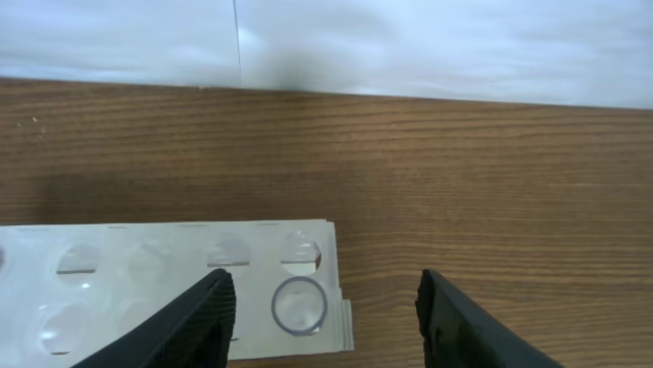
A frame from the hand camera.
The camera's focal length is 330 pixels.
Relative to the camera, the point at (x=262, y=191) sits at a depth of 24.8 cm.
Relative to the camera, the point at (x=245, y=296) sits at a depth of 13.7 cm.
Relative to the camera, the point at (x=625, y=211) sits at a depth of 29.7 cm.
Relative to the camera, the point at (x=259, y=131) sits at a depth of 26.7 cm.
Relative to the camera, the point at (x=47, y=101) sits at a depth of 25.2 cm.
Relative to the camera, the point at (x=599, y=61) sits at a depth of 28.7 cm.
